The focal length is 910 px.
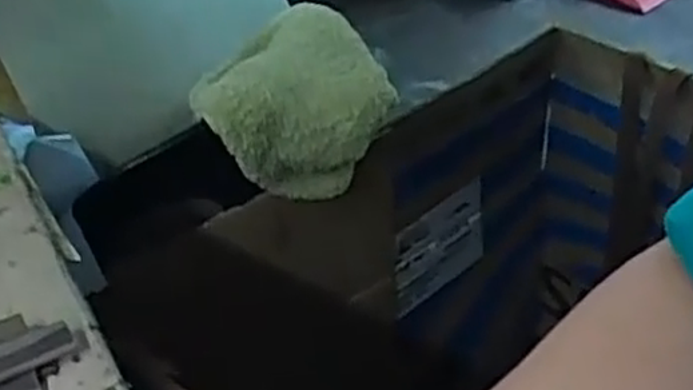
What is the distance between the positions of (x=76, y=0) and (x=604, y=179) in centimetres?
65.9

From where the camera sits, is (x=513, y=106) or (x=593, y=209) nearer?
(x=513, y=106)

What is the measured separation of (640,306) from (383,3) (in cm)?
206.5

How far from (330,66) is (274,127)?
0.072 metres

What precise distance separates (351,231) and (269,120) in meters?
0.228

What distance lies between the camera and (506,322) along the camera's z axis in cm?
120.8

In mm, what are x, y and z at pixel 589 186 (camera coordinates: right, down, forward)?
(296, -10, 1115)

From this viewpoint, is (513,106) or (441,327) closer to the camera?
(513,106)

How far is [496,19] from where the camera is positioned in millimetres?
2318

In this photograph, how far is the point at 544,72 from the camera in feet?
3.315

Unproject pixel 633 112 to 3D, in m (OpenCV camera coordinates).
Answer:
(0.295, -0.084, 0.943)

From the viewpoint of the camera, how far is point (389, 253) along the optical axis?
0.991m

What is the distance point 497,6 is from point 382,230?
1494 millimetres

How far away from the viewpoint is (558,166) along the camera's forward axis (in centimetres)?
110.5

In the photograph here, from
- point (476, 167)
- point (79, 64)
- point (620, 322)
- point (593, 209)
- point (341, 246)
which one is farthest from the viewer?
point (593, 209)

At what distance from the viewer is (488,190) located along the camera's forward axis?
1.082 metres

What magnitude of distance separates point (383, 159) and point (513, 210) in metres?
0.284

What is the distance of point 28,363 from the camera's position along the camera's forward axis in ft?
1.419

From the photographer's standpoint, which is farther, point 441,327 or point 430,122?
point 441,327

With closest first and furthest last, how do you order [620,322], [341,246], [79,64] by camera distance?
1. [620,322]
2. [79,64]
3. [341,246]

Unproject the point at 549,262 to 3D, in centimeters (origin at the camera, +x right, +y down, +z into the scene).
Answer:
(25.9, 8.6, 116.4)

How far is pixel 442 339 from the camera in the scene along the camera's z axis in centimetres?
119.5

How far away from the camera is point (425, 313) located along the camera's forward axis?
116.4 centimetres
